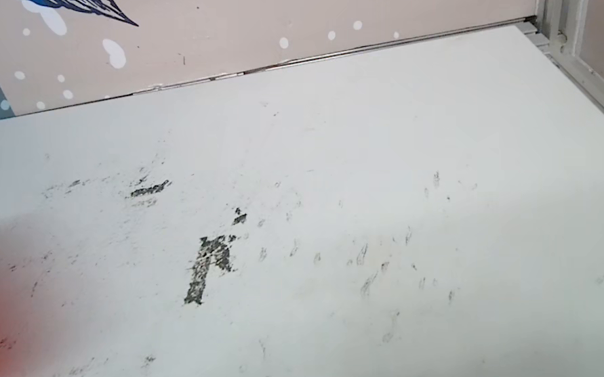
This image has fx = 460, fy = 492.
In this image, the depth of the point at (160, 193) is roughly 343 mm.
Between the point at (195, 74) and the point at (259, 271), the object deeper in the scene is the point at (195, 74).
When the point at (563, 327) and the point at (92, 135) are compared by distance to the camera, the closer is the point at (563, 327).
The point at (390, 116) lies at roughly 351 mm from the camera.
